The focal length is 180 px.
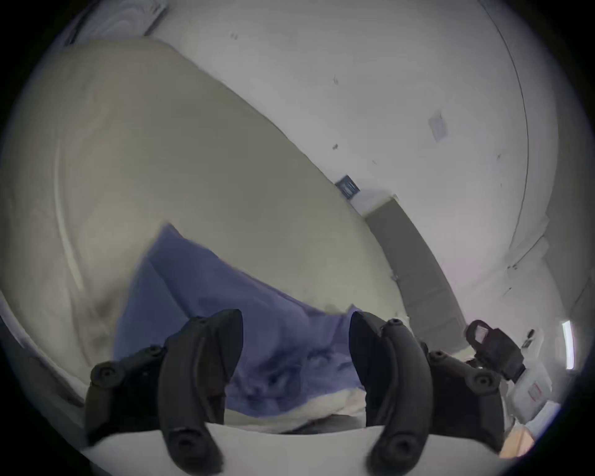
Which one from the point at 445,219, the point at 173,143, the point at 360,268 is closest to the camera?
the point at 173,143

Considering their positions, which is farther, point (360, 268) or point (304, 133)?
point (304, 133)

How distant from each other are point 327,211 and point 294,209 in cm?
24.6

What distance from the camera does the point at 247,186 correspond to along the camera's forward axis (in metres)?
0.345

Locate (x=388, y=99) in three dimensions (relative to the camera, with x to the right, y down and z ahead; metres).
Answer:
(0.577, -0.889, 0.796)

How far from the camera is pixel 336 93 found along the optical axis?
0.801 metres

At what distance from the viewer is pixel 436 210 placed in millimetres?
1407

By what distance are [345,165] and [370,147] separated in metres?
0.224

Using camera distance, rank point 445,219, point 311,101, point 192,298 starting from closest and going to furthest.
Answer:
point 192,298
point 311,101
point 445,219

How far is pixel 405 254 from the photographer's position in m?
0.930

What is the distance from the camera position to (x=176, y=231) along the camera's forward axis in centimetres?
17.8

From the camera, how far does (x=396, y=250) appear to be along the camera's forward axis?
0.986 metres

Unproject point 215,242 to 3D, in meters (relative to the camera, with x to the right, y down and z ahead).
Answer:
(-0.111, 0.006, 0.220)

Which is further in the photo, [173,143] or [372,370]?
[173,143]

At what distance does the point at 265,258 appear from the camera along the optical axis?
28.1 centimetres

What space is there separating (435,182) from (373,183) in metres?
0.645

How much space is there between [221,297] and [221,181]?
20.7 centimetres

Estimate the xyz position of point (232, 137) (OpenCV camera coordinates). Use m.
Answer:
(-0.176, -0.274, 0.406)

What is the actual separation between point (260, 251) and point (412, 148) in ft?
4.469

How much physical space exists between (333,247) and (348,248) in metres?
0.127

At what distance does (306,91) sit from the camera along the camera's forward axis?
792 mm

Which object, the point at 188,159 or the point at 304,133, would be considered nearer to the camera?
the point at 188,159

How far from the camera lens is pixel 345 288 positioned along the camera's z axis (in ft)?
1.461
